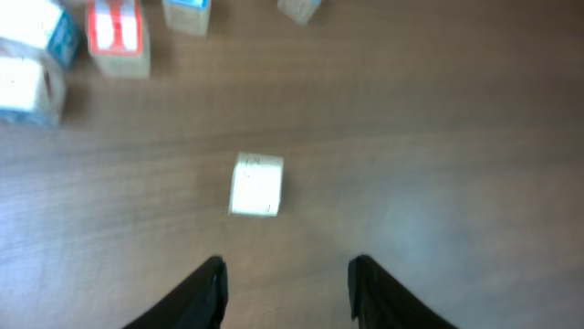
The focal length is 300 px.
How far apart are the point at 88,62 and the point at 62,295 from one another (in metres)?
0.15

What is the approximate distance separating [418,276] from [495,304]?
8.2 cm

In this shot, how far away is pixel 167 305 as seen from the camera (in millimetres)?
62

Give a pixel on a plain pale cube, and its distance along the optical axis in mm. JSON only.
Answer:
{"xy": [257, 184], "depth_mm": 192}

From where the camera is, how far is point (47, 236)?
7.08 inches

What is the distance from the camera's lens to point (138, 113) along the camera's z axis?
0.21 metres

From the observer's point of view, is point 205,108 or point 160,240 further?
point 205,108

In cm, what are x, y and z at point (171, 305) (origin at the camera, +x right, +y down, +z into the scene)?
(-2.6, 3.0, 6.2)

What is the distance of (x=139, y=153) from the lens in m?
0.20

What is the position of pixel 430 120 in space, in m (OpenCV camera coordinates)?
(0.128, -0.042, 0.275)

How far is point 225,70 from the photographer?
0.760ft

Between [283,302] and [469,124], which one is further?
[469,124]

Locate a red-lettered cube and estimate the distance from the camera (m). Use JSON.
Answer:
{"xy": [116, 37], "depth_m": 0.186}

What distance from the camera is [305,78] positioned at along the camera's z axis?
249mm

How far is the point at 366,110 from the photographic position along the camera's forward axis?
0.26 m

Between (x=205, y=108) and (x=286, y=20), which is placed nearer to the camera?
(x=205, y=108)

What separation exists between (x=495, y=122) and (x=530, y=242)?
0.393ft

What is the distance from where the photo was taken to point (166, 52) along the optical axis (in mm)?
222

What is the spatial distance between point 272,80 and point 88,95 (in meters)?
0.13
